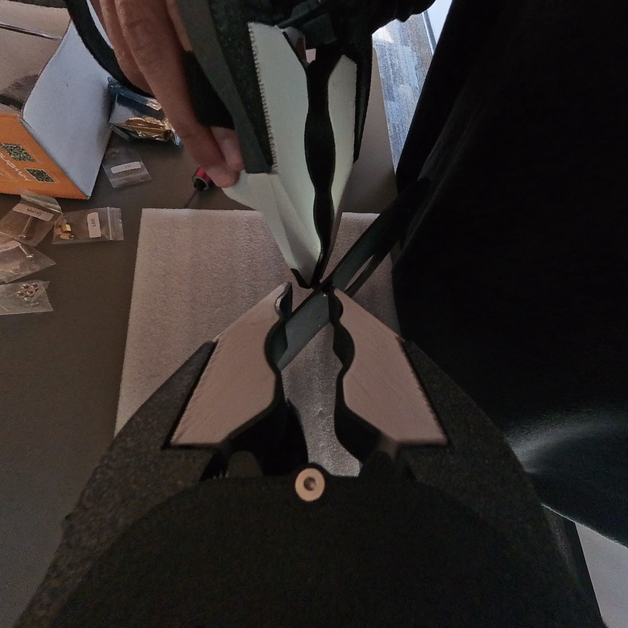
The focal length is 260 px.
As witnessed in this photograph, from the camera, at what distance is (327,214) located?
0.135 meters

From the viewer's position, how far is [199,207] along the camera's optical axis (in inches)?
12.01

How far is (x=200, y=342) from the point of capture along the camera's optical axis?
0.836 feet

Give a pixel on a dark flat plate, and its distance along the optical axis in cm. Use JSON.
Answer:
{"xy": [307, 324], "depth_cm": 16.8}

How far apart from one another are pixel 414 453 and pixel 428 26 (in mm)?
3879

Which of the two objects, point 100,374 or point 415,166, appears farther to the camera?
point 415,166

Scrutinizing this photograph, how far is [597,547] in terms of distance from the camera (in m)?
1.158

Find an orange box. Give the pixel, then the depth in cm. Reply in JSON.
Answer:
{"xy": [37, 163], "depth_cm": 23.9}

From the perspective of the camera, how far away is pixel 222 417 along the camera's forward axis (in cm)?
6.8

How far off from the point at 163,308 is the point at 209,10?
237mm

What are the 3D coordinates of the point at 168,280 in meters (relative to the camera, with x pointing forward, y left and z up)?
(0.270, 0.149, 0.034)

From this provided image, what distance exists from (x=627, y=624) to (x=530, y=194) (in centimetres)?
196.0

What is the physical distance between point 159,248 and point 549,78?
12.60 inches

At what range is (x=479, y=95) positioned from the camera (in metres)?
0.164

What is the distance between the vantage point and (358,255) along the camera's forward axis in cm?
16.7

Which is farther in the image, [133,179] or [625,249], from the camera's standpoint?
[133,179]

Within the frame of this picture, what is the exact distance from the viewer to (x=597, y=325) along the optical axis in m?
0.124

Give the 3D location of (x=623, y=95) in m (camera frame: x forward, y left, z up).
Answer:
(0.104, -0.122, 0.087)

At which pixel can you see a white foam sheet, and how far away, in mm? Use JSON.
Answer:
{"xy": [203, 271], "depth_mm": 279}

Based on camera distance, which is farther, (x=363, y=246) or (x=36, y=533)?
(x=36, y=533)
